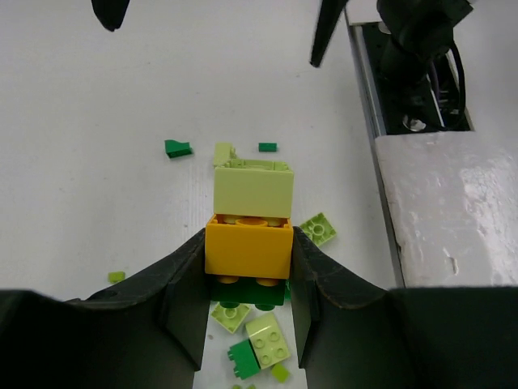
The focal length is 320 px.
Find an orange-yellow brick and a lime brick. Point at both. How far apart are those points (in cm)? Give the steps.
Orange-yellow brick: at (241, 250), depth ≈ 11.5 cm
Lime brick: at (251, 186), depth ≈ 12.6 cm
Gap in the image plane ≈ 2.4 cm
Depth gap = 12.6 - 11.5 = 1.1 cm
Total distance = sqrt(gap in the image plane^2 + depth gap^2) = sqrt(2.4^2 + 1.1^2) = 2.6 cm
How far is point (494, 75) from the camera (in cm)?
44.3
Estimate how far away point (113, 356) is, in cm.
5.4
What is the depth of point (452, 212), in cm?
37.5
